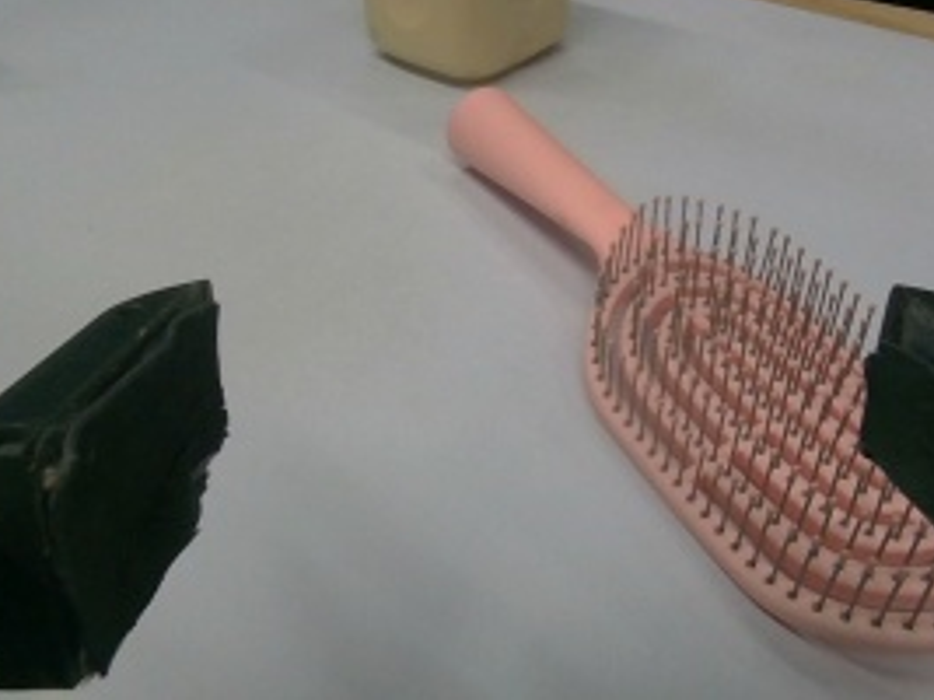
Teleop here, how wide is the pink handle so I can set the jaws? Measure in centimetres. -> 2.1 centimeters
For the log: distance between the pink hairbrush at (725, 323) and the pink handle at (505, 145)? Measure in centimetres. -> 10.1 centimeters
